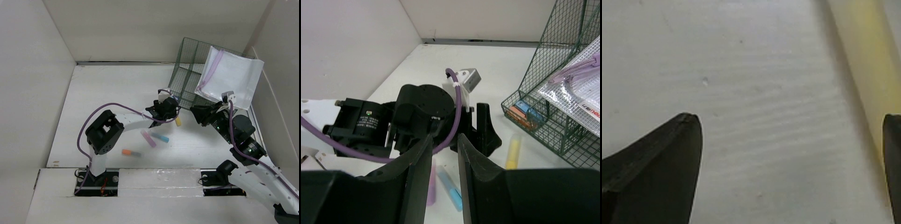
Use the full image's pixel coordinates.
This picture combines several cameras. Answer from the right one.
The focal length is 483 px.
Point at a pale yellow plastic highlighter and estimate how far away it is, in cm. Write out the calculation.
Position in the image: (868, 45)
Opposite edges: (846, 65), (898, 48)
Size in pixels = √((898 - 846)² + (65 - 48)²) = 55 px
Real size ≈ 2.4 cm
Distance = focal length · real size / size in pixels = 483 · 2.4 / 55 = 21.1 cm
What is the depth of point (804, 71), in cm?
20.2
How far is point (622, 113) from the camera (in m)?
0.18
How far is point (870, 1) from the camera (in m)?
0.21
